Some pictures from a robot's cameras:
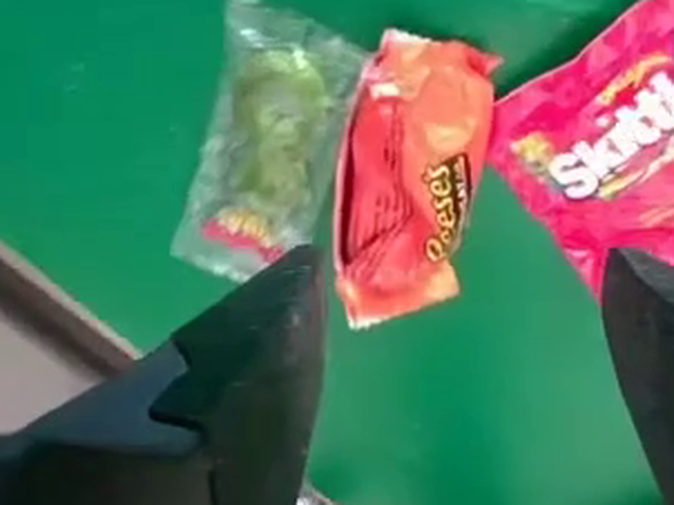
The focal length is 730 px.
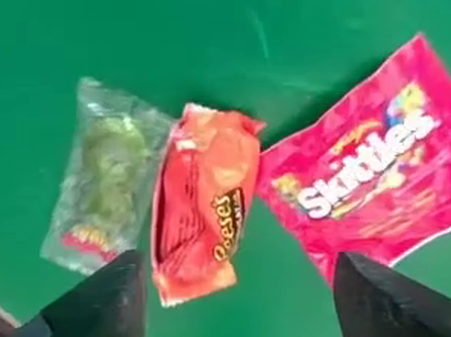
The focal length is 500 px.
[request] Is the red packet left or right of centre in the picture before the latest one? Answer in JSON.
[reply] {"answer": "right"}
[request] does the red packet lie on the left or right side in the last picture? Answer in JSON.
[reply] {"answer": "right"}
